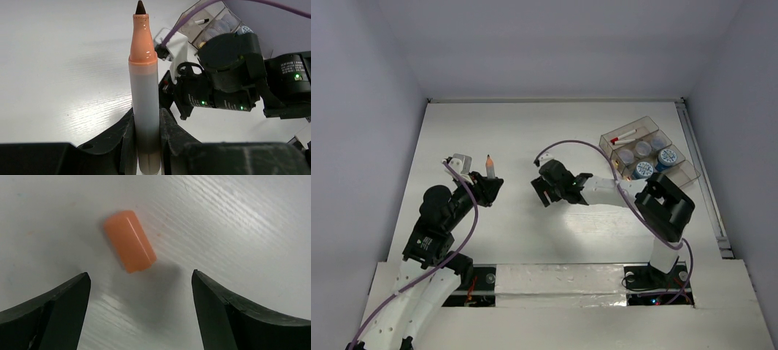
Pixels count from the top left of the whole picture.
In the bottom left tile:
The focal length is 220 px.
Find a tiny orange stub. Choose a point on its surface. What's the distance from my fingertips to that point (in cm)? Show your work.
Where the fingertips would meet: pixel (140, 276), depth: about 14.9 cm
Tiny orange stub: pixel (129, 241), depth: about 15.4 cm
Forward = object depth - fingertip depth = 15.4 - 14.9 = 0.5 cm
Right of the fingertips: about -0.8 cm
Down from the fingertips: about -2.4 cm
Distance = sqrt(forward^2 + right^2 + down^2) = sqrt(0.5^2 + (-0.8)^2 + (-2.4)^2) = 2.6 cm
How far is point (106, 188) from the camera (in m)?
0.15
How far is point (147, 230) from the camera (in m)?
0.16
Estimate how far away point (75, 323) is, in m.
0.12
